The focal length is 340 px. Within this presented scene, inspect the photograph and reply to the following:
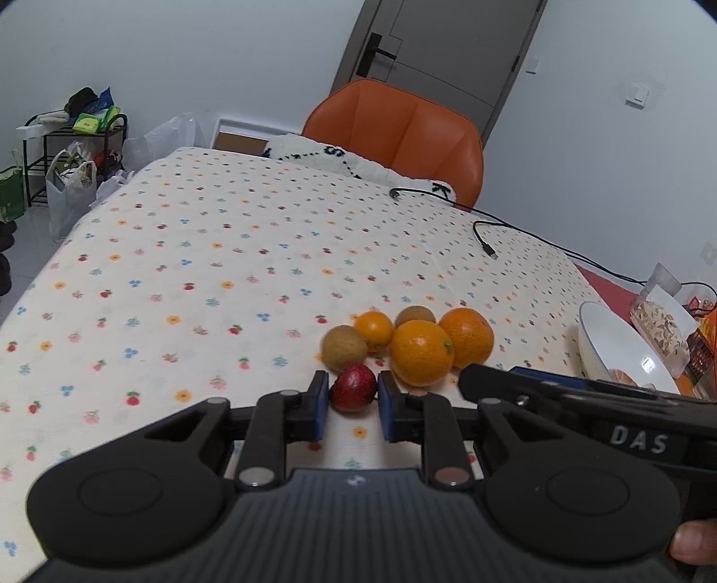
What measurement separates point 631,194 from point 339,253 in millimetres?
1100

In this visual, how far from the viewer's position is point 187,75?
115.8cm

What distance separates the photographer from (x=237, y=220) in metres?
0.272

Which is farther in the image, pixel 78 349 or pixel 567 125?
pixel 567 125

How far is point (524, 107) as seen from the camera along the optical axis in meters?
1.300

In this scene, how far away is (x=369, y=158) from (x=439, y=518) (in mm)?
878

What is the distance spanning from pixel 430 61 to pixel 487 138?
1.745ft

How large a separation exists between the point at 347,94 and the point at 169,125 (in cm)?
87.7

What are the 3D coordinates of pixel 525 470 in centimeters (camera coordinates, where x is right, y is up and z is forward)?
(3.5, -3.5, 5.6)

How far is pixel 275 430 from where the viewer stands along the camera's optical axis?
0.079 m

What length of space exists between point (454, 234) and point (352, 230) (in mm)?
164

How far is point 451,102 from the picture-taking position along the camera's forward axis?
144.0cm

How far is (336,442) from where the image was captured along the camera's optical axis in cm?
14.9

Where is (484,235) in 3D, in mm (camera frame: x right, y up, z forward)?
(193, 96, 467)

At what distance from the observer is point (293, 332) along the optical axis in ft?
0.645

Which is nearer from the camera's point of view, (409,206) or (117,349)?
(117,349)

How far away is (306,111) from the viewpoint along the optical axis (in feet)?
4.617

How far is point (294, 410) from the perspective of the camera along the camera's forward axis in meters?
0.104

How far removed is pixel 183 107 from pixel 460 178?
1.359 metres

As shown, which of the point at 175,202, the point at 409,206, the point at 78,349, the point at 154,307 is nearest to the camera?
the point at 78,349

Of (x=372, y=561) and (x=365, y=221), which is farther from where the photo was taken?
(x=365, y=221)

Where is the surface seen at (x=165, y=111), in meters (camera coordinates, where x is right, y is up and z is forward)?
(-0.931, 0.922, 1.248)

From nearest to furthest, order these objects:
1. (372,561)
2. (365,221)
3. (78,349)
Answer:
(372,561), (78,349), (365,221)
